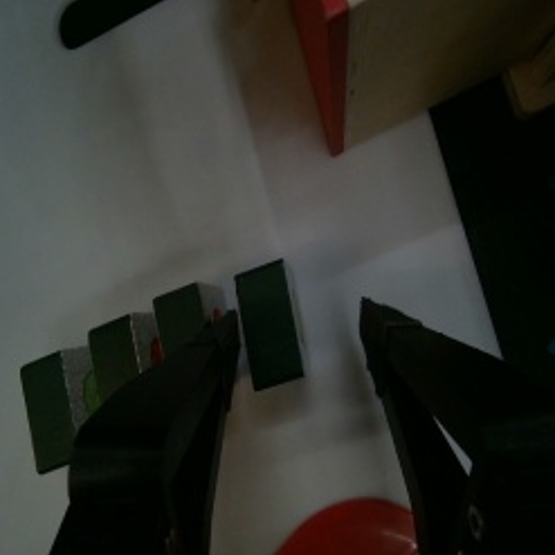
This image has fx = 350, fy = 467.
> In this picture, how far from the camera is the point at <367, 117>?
14.4 cm.
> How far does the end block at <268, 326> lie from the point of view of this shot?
12.9 cm.
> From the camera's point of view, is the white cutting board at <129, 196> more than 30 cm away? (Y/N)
N.
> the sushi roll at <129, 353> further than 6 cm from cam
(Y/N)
Y.
